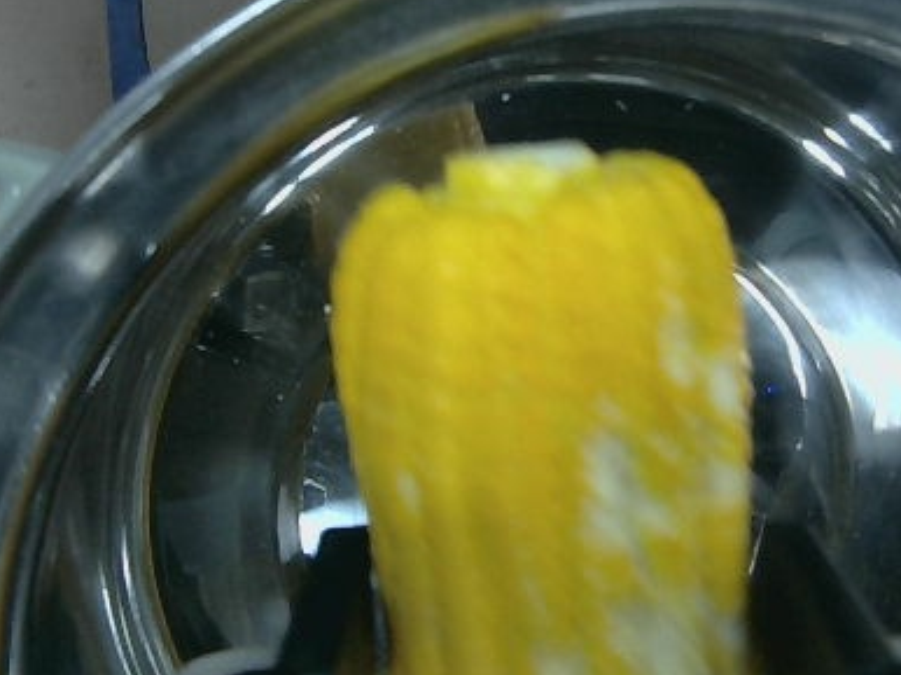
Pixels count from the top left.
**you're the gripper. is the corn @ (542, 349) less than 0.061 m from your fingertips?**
Yes.

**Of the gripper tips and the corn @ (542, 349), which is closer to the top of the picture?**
The corn @ (542, 349).

